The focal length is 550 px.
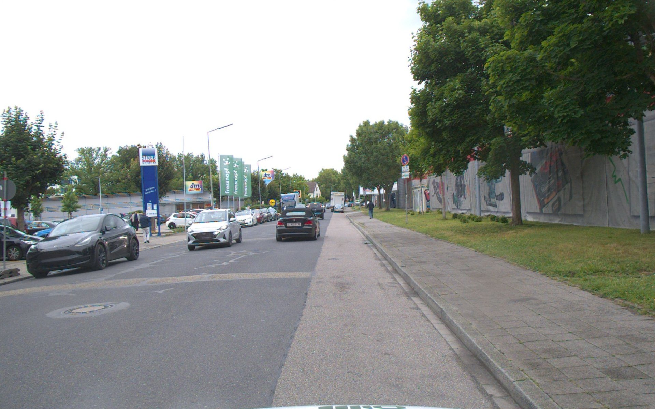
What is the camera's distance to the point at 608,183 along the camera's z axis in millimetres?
17914

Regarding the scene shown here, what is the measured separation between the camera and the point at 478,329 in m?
6.02

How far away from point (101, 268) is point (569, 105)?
501 inches

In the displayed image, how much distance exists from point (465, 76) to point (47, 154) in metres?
19.3

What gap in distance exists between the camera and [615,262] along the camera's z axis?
9.56 meters

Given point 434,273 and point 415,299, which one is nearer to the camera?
point 415,299

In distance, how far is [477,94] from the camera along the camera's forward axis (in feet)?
60.7

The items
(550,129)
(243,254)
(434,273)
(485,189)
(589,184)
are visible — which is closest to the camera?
(434,273)

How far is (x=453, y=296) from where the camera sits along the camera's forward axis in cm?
823

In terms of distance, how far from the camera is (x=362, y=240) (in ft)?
77.3

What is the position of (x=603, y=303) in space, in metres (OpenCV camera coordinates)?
(3.38, 1.22, 6.88)

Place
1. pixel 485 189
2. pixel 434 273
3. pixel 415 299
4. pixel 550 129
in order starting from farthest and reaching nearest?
1. pixel 485 189
2. pixel 550 129
3. pixel 434 273
4. pixel 415 299

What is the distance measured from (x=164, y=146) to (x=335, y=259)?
107 ft

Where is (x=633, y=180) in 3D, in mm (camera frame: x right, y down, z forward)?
(8958, -585, 16422)

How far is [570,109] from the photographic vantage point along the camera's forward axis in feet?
36.3

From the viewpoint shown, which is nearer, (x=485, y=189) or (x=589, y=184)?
(x=589, y=184)

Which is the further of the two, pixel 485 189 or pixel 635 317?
pixel 485 189

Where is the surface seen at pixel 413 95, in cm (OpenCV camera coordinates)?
(301, -375, 2046)

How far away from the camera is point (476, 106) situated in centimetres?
1853

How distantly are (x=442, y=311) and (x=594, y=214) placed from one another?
13700mm

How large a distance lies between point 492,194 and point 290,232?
13.7 meters

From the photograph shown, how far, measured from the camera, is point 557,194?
22.0m

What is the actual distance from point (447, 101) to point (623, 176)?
235 inches
